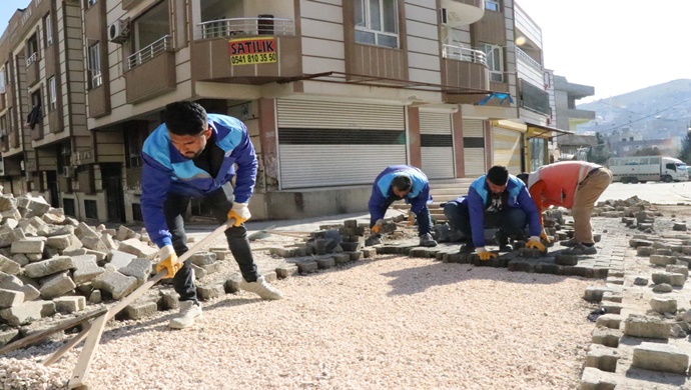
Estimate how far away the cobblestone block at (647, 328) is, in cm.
291.2
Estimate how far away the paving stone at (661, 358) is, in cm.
246.9
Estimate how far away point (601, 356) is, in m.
2.566
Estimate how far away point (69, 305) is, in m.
3.910
